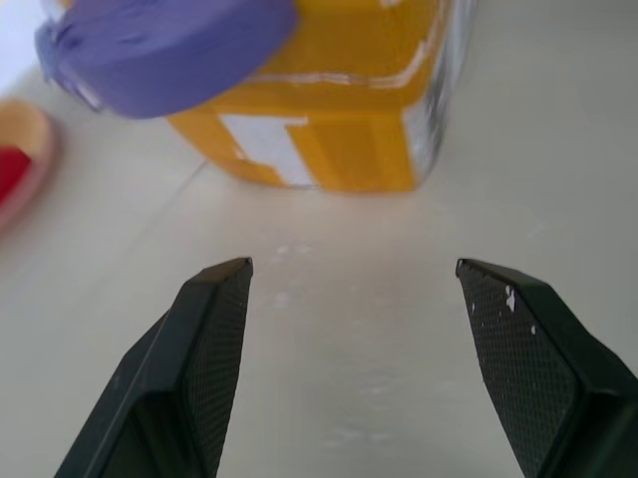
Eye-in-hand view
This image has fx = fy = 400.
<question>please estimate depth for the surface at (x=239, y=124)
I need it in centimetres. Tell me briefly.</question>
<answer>Roughly 22.3 centimeters.</answer>
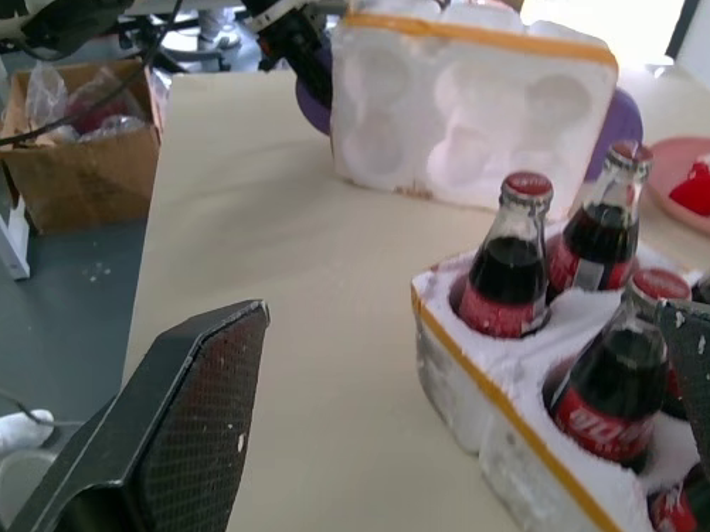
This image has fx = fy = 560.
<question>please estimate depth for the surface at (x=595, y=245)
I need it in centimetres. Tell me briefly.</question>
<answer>Roughly 35.4 centimeters.</answer>
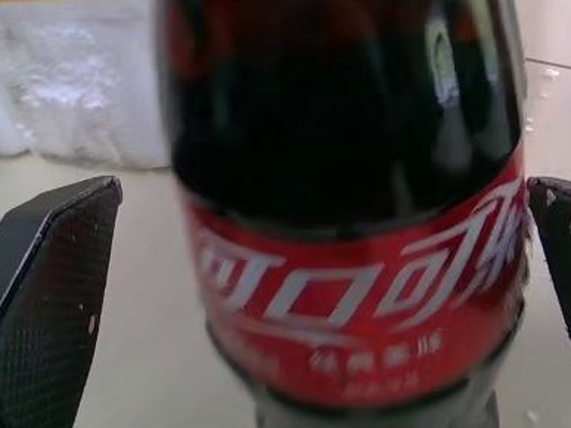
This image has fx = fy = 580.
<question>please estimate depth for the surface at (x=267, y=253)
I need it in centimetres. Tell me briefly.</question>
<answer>Roughly 7.5 centimeters.</answer>
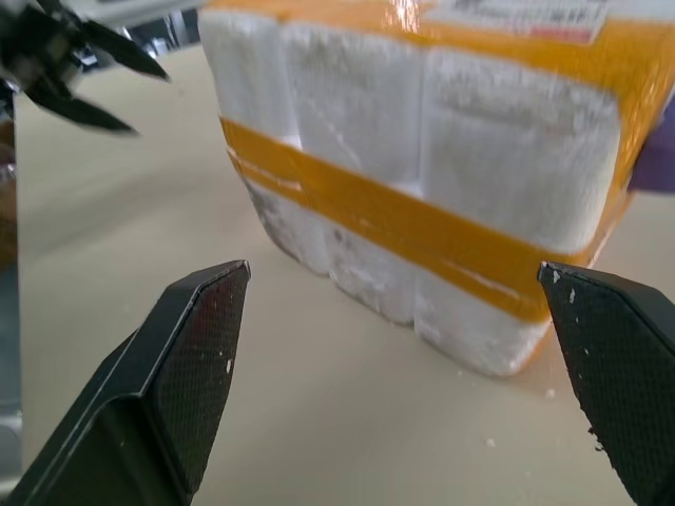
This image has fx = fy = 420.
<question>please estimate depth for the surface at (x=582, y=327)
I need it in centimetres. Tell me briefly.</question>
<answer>Roughly 8.4 centimeters.</answer>
